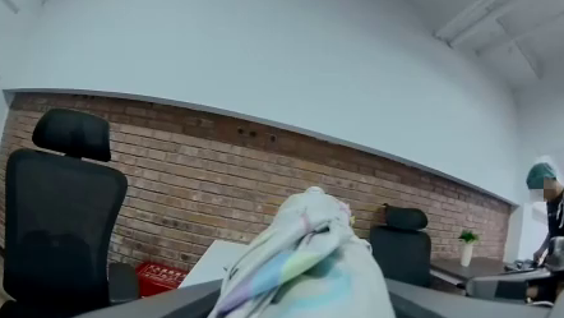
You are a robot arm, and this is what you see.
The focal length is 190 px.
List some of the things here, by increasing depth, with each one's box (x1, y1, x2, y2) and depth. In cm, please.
red plastic basket: [135, 262, 188, 298]; 76.7 cm
black office chair: [369, 206, 431, 287]; 109.8 cm
potted green plant: [459, 230, 479, 267]; 118.8 cm

